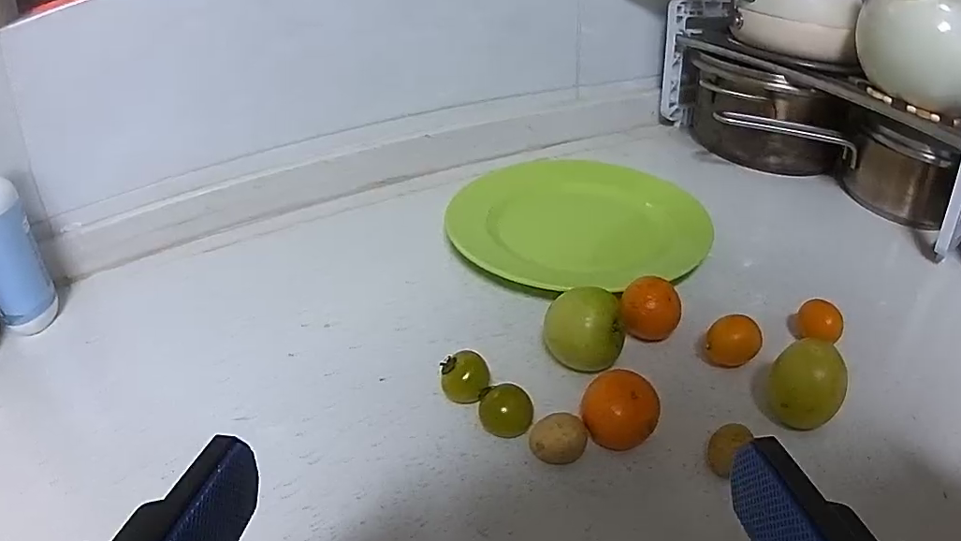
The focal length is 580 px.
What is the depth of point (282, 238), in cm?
49.2
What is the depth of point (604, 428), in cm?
27.9
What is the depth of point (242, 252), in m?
0.473
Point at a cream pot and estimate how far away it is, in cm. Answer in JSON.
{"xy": [924, 36], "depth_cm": 37.1}
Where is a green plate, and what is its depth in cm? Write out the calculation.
Location: (555, 226)
Edge pixels: (444, 225), (712, 225)
Apparent size = 712 - 444 = 268 px
Actual size ≈ 22.1 cm
Distance from the camera = focal length · actual size / apparent size = 580 · 22.1 / 268 = 47.8 cm
